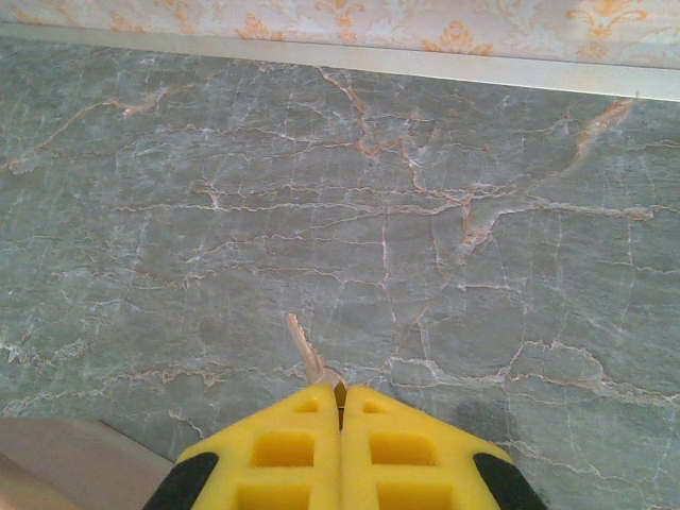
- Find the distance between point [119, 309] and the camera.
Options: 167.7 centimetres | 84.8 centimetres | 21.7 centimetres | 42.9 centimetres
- 21.7 centimetres
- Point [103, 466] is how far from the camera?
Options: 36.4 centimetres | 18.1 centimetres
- 18.1 centimetres
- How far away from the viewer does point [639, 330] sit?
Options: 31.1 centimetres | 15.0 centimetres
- 15.0 centimetres
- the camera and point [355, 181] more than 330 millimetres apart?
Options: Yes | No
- No
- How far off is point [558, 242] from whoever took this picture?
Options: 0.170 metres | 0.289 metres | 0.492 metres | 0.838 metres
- 0.170 metres
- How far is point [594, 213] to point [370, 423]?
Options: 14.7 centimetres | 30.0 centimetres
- 14.7 centimetres
